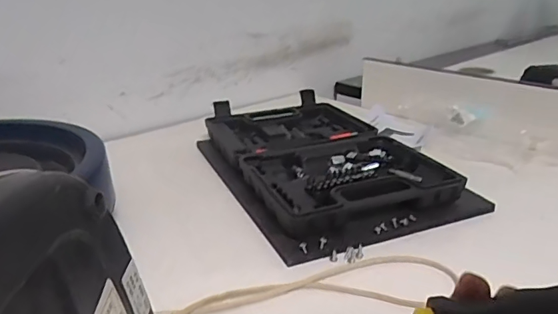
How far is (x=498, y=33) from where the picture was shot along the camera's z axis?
5.348 feet

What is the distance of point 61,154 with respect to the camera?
0.517 metres

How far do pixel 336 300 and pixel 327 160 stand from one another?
22.8cm

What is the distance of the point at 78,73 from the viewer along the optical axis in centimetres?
68.5

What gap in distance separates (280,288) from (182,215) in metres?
0.185

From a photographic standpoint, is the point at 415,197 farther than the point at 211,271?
Yes

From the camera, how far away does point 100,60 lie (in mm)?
699

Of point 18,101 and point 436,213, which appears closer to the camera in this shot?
point 436,213

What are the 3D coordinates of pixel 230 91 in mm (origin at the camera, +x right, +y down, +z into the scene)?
(-88, -120, 868)

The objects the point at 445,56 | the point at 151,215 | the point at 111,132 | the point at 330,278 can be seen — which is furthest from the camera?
the point at 445,56

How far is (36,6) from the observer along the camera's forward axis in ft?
2.059

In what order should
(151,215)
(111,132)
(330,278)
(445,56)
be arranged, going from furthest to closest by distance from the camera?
(445,56)
(111,132)
(151,215)
(330,278)

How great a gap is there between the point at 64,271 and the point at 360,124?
0.562 m

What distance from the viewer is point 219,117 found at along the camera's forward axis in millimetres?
712

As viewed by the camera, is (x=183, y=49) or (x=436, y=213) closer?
(x=436, y=213)

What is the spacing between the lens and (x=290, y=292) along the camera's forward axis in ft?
1.298

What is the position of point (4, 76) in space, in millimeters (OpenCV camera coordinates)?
(-365, -107, 632)

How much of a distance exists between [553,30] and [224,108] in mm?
1506

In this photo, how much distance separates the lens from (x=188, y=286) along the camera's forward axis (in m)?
0.423

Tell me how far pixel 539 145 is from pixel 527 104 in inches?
2.36

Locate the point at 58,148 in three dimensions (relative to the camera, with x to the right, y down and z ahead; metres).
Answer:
(-0.242, -0.010, 0.523)

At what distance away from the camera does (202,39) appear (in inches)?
32.42

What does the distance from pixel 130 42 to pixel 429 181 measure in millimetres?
486
